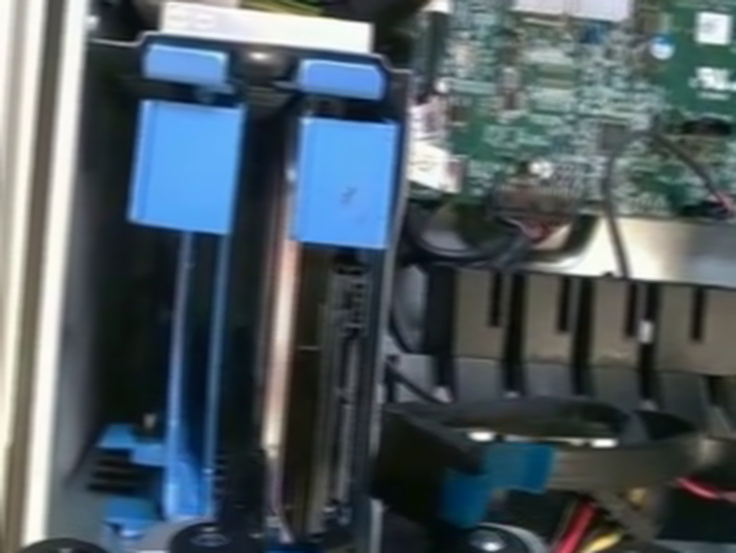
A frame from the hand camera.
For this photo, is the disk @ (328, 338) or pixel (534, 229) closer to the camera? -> Going with the disk @ (328, 338).
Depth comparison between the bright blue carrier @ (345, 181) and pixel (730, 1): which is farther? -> Looks like pixel (730, 1).
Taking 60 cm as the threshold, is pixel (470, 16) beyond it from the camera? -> No.
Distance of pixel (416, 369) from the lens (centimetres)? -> 24.9 cm from the camera.
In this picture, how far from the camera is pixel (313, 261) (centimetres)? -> Roughly 18.5 cm from the viewpoint.
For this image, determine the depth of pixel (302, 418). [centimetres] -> Estimated at 19.0 cm.
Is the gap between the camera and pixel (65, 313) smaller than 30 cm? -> Yes.
